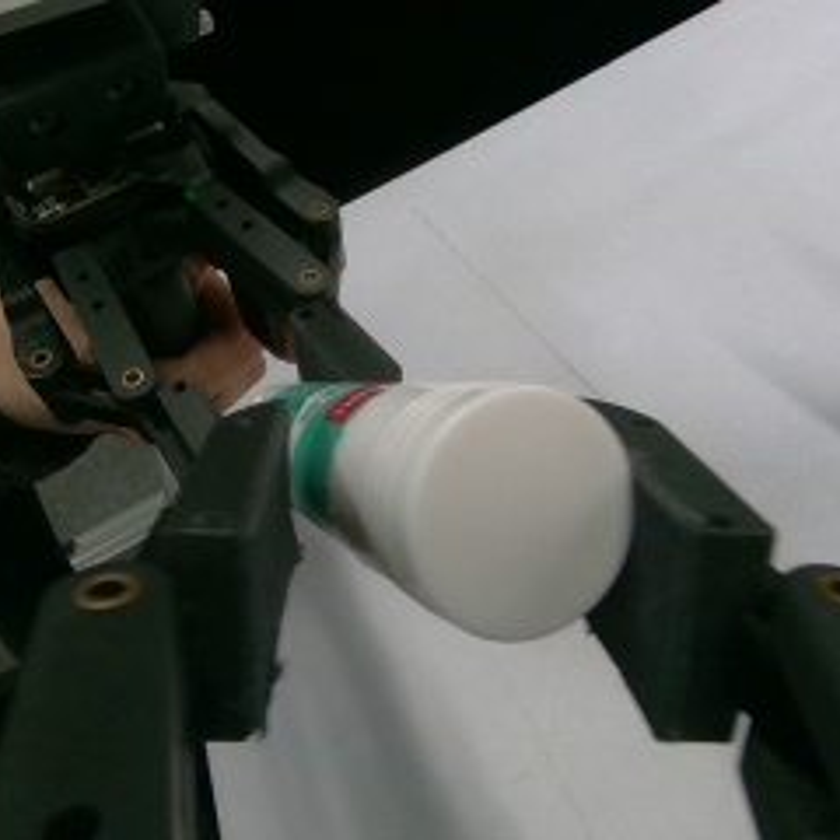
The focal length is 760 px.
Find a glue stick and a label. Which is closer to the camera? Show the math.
Glue stick: at (463, 477), depth ≈ 7.4 cm
Label: at (323, 404), depth ≈ 11.3 cm
Compare the depths: 7.4 < 11.3
Closer to the camera: glue stick
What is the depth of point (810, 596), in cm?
6.8
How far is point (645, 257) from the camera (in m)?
0.371
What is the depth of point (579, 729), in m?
0.233
